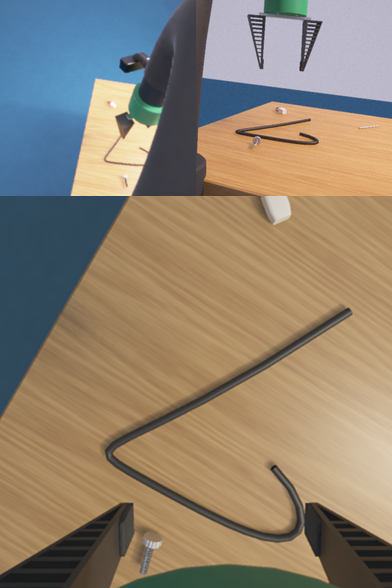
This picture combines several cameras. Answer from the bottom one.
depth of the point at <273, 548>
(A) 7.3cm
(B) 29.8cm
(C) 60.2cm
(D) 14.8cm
B
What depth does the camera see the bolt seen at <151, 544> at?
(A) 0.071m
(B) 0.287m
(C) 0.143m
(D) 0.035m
B
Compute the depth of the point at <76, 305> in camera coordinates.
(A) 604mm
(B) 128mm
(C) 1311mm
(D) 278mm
D
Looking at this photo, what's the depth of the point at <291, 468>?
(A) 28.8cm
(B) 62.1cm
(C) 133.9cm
A
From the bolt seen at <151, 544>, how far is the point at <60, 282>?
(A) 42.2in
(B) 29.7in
B
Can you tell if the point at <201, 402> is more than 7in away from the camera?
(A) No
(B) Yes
B
